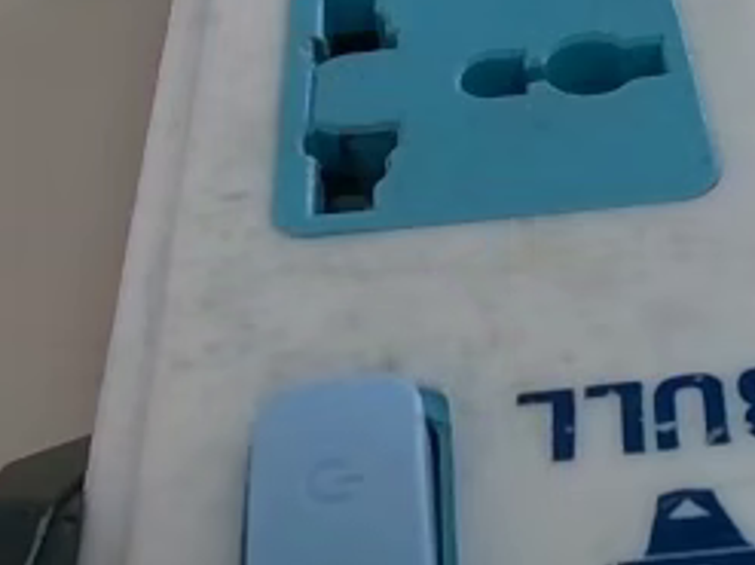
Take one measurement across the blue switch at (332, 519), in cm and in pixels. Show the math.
Actual size ≈ 1.1 cm
Endpoints: (246, 519), (435, 519)
Apparent size = 435 - 246 = 189 px
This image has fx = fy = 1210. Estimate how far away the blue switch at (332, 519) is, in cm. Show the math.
Distance from the camera = focal length * actual size / apparent size = 1210 * 1.1 / 189 = 7.0 cm
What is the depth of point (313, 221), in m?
0.09
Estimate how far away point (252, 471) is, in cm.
7.1
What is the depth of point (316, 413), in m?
0.07
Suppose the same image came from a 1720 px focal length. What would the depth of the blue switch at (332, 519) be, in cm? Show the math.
Distance from the camera = focal length * actual size / apparent size = 1720 * 1.1 / 189 = 10.0 cm
